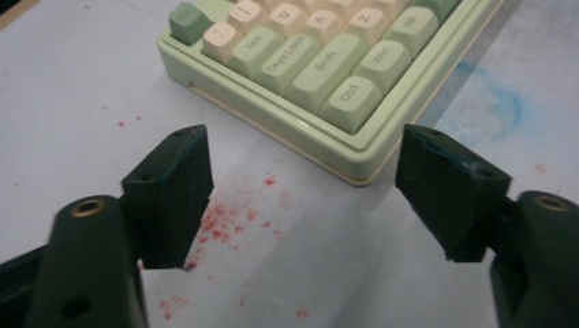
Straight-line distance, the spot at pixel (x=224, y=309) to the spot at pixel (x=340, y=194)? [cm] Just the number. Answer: 6.7
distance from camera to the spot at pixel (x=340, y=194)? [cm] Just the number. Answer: 13.0
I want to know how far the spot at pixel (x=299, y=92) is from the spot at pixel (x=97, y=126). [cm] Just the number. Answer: 14.2
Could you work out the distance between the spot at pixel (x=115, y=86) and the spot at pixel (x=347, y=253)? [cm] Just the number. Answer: 19.1
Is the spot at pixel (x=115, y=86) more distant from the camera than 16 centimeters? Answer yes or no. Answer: Yes
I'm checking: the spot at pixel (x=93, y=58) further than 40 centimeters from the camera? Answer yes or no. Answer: No
